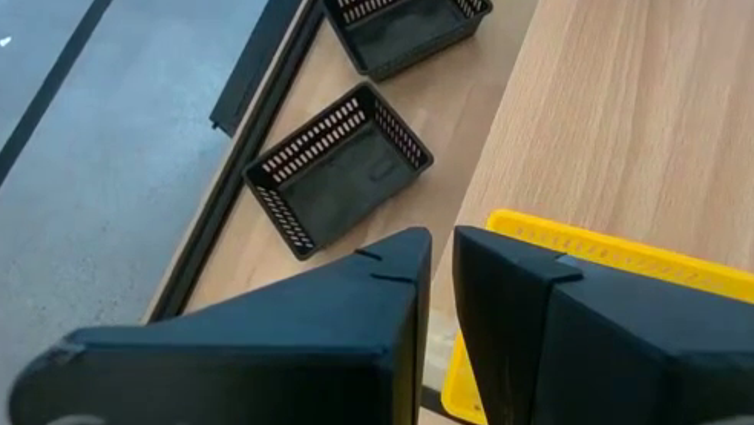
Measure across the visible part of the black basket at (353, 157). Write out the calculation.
Actual span: about 10.9 cm
Edge pixels: (305, 125), (368, 212)
Apparent span = sqrt((368 - 305)^2 + (212 - 125)^2) = 107 px
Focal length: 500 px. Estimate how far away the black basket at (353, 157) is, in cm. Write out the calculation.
Distance from the camera = focal length * actual span / apparent span = 500 * 10.9 / 107 = 50.9 cm
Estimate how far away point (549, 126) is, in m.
0.36
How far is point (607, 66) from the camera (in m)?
0.38
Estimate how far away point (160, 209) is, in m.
1.44
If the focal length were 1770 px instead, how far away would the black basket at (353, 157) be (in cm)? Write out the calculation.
Distance from the camera = focal length * actual span / apparent span = 1770 * 10.9 / 107 = 180.3 cm
